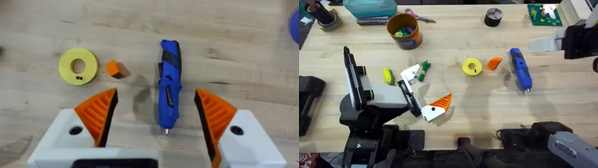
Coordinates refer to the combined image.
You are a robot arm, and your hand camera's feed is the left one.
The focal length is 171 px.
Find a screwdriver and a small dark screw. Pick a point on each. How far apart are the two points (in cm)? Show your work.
Screwdriver: pixel (169, 82), depth ~ 38.4 cm
Small dark screw: pixel (80, 78), depth ~ 39.7 cm
Offset across the image ~ 20.5 cm
Depth offset = 39.7 - 38.4 = 1.3 cm
Straight-line distance = sqrt(offset across the image**2 + depth offset**2) = sqrt(20.5**2 + 1.3**2) = 20.5 cm
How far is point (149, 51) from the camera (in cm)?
42.7
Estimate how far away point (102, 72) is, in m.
0.42
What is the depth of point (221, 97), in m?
0.43
